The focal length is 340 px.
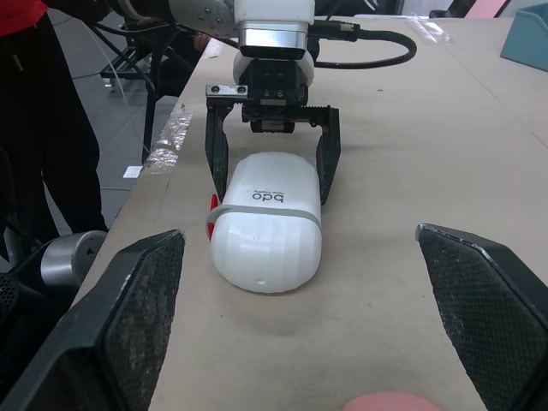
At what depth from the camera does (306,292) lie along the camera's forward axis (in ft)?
0.66

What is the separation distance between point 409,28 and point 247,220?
0.61 meters

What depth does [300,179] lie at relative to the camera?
0.23 m

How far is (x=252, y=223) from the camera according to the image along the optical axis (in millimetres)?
192

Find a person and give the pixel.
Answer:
(35,120)

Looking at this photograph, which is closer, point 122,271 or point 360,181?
point 122,271

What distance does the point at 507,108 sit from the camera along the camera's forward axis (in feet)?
1.29

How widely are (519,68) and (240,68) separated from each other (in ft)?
1.53

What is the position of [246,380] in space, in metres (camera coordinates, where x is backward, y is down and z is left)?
(-0.164, 0.085, 0.014)

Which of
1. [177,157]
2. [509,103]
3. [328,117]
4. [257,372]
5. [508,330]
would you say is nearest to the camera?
[508,330]

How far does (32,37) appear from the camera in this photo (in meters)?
0.65

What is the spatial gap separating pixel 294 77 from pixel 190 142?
0.451ft

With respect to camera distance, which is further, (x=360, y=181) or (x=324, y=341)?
(x=360, y=181)

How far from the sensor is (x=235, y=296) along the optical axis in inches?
7.85

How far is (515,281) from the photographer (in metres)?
0.06

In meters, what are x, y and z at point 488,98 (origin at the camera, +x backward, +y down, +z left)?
(-0.414, -0.133, -0.265)

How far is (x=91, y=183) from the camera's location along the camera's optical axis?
36.75 inches
